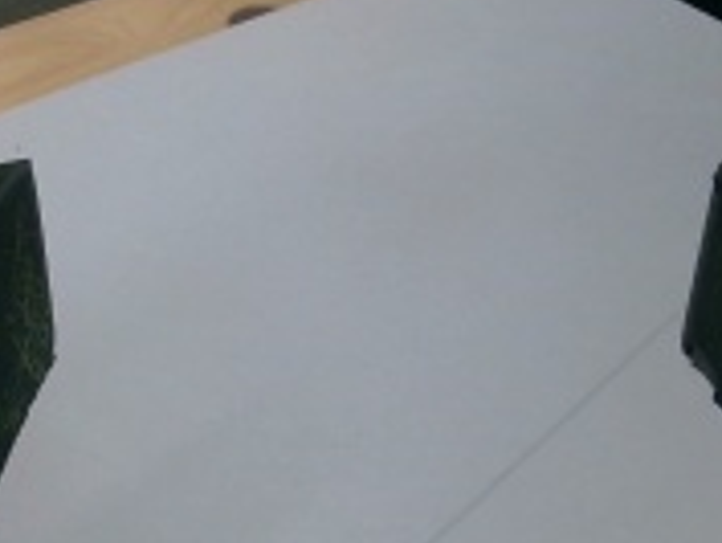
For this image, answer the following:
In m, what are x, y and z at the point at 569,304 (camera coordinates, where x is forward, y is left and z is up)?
(0.407, -0.094, -0.015)

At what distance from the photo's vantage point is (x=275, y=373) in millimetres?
348

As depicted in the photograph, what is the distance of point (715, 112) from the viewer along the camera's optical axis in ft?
1.797

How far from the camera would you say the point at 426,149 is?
47.3 cm

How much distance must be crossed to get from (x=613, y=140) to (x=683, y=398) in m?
0.183

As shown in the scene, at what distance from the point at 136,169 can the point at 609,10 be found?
0.361 m

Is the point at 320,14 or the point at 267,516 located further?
the point at 320,14

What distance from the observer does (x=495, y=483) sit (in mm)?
328

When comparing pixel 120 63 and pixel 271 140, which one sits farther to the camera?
pixel 120 63

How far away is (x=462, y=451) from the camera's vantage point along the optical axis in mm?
337

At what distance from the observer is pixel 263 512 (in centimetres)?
30.3

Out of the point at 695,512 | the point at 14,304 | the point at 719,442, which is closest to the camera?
the point at 14,304

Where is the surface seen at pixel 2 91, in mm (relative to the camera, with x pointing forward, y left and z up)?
(485, 202, 101)

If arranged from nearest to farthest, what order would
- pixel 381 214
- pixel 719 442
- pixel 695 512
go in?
pixel 695 512, pixel 719 442, pixel 381 214

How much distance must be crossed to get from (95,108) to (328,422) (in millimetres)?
224

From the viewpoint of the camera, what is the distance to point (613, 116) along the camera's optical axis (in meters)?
0.527

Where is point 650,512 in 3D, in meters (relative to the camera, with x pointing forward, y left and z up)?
(0.332, -0.107, -0.090)

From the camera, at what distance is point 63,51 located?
0.522m

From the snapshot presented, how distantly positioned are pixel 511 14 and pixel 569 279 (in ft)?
0.809

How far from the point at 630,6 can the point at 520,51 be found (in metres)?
0.117

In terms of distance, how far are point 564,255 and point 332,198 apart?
0.115 meters

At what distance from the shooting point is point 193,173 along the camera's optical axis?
0.429 m

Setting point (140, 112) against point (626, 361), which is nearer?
point (626, 361)
